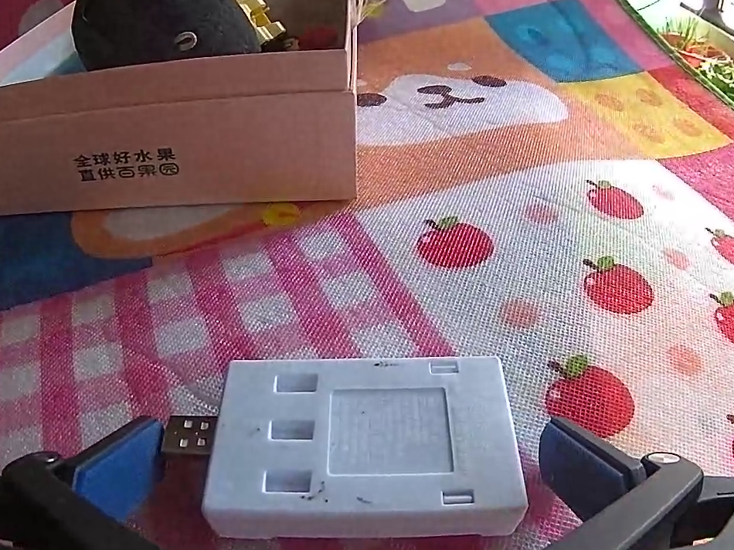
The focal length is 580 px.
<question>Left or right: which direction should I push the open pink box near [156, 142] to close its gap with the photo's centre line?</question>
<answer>right</answer>
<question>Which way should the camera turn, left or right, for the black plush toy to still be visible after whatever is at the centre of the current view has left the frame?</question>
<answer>left</answer>
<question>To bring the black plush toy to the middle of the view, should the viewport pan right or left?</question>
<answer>left</answer>
